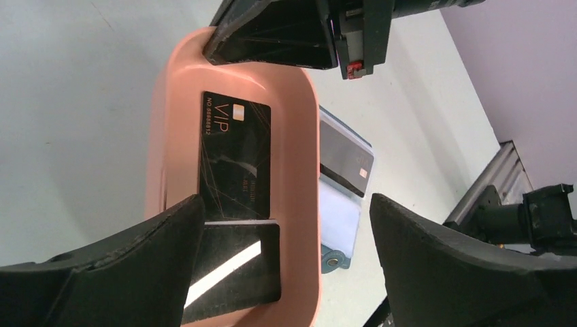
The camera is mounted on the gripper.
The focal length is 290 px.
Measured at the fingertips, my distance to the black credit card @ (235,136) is seven centimetres.
